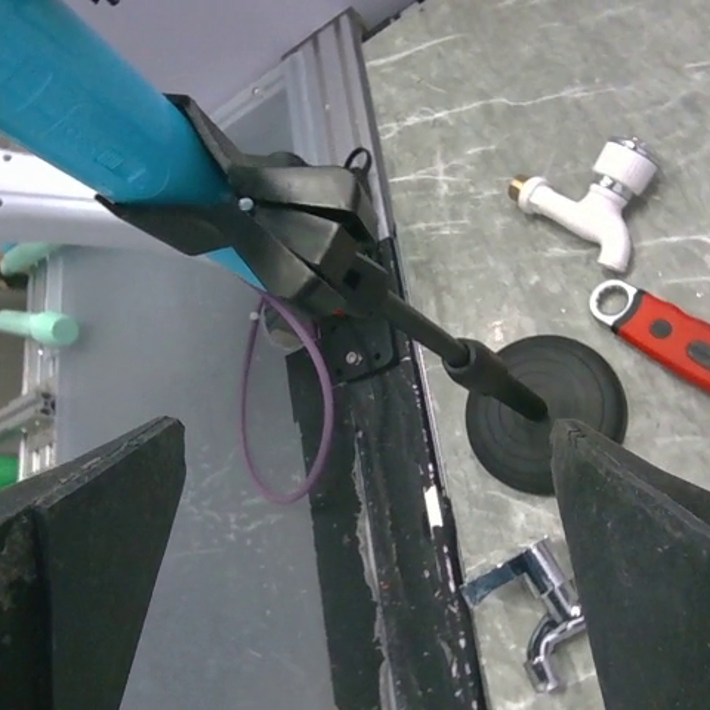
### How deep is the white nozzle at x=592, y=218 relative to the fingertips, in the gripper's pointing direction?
272 mm

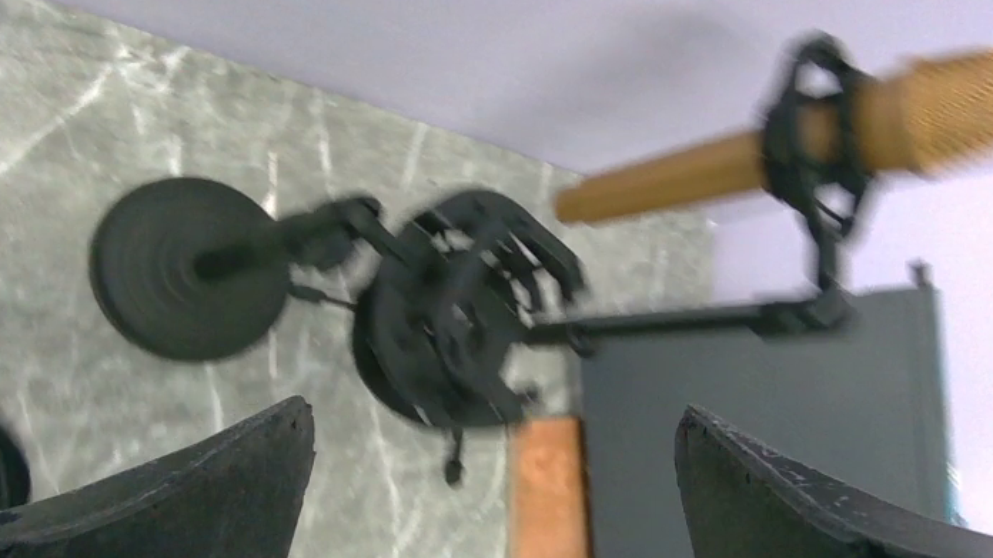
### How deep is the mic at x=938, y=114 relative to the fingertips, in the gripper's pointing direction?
143 mm

